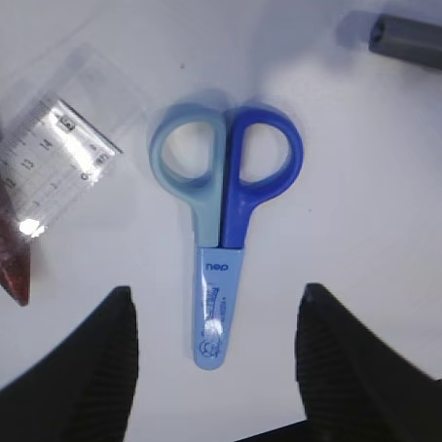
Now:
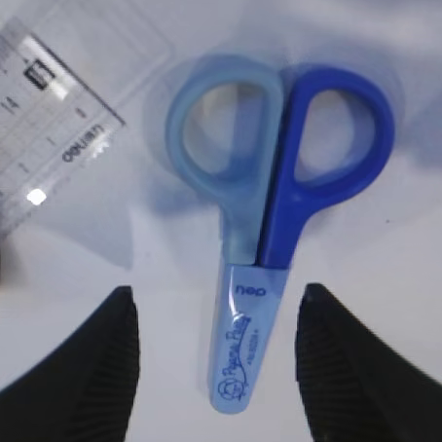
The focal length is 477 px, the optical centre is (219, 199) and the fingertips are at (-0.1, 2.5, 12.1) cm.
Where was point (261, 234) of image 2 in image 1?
[220, 224]
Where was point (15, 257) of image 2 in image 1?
[42, 254]
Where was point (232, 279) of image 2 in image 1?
[202, 259]
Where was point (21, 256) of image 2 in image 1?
[47, 253]
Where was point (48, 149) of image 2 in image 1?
[70, 172]
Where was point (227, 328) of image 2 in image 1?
[202, 297]
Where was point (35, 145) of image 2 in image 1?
[62, 170]
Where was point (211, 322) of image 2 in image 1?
[190, 295]
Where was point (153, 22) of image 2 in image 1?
[137, 84]
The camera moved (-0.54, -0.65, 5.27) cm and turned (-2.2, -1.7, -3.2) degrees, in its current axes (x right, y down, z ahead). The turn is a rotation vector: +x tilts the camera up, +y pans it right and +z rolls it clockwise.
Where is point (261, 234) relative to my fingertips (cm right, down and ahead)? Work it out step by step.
In image 1: (220, 224)
Lens distortion: small
Without the rotation = (220, 224) rotated by (2.2, 1.7, 3.2) degrees = (233, 206)
Parallax in x = 233 - 261 = -28 px
Pixels from centre = 233 - 219 = 14 px
Depth = (focal length × move right - pixels from centre × move ahead) / parallax = (477 × (-0.54) - 14 × 5.27) / (-28) = (-257.58 - 73.78) / (-28) = -331.36 / (-28) = 11.8 cm
Right of the camera = (x - centre x) × depth / focal length = (261 - 219) × 11.8 / 477 = 1.0 cm
Down from the camera = (y - centre y) × depth / focal length = (234 - 199) × 11.8 / 477 = 0.9 cm
Offset = (right, down, depth) - fingertips = (1.0, 0.9, 11.8) - (-0.1, 2.5, 12.1) = (1.1, -1.6, -0.3) cm
Between the fingers? maybe
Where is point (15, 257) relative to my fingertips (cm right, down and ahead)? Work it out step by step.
In image 1: (42, 254)
Lens distortion: small
Without the rotation = (42, 254) rotated by (2.2, 1.7, 3.2) degrees = (56, 226)
Parallax in x = 56 - 15 = 41 px
Pixels from centre = 56 - 219 = -163 px
Depth = (focal length × move right - pixels from centre × move ahead) / parallax = (477 × (-0.54) - (-163) × 5.27) / 41 = (-257.58 - (-859.01)) / 41 = 601.43 / 41 = 14.7 cm
Right of the camera = (x - centre x) × depth / focal length = (15 - 219) × 14.7 / 477 = -6.3 cm
Down from the camera = (y - centre y) × depth / focal length = (257 - 199) × 14.7 / 477 = 1.8 cm
Offset = (right, down, depth) - fingertips = (-6.3, 1.8, 14.7) - (-0.1, 2.5, 12.1) = (-6.2, -0.7, 2.6) cm
Between the fingers? no
